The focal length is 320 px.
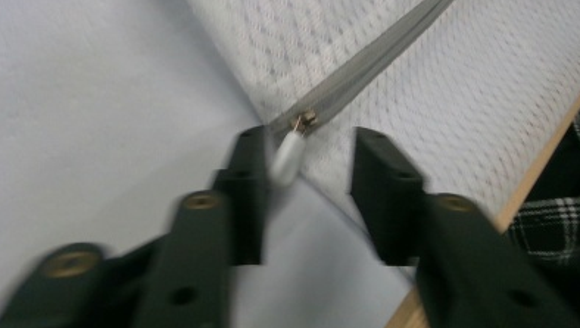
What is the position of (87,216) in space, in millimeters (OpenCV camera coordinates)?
(-64, 17, 100)

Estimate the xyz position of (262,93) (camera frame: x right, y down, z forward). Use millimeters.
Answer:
(-10, -26, 119)

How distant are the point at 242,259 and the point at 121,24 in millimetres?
104

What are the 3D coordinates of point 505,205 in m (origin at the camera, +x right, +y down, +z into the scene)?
(0.099, 0.019, 0.147)

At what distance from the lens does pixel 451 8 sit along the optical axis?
0.17 metres

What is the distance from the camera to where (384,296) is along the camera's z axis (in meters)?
0.12

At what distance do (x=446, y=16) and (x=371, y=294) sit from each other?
0.488ft

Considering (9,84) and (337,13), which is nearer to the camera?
(9,84)

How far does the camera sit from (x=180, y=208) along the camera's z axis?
70 millimetres

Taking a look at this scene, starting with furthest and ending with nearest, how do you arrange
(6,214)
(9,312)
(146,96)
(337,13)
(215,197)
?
(337,13) > (146,96) > (6,214) > (215,197) > (9,312)

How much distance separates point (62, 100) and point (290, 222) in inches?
3.54

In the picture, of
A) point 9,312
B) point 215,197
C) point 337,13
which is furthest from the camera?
point 337,13

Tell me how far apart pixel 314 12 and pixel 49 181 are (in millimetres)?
120

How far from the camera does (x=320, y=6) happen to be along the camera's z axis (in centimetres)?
14.1

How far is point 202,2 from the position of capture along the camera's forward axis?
123 millimetres

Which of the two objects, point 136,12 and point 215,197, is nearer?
point 215,197

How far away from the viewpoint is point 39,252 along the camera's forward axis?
0.09m

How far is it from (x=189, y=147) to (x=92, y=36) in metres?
0.06

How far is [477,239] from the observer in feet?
0.20

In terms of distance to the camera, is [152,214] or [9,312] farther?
[152,214]

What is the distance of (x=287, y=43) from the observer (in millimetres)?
132

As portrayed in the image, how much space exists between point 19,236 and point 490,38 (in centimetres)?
22.7

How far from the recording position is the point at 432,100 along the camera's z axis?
0.15 meters
